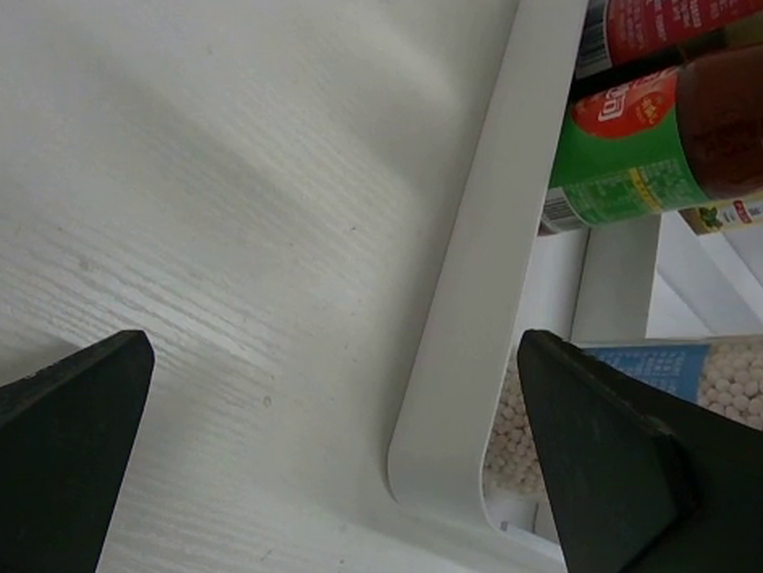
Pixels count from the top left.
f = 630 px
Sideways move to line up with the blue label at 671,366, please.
It comes to 9.7 centimeters right.

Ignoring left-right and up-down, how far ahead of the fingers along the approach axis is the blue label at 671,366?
Around 1.3 centimeters forward.

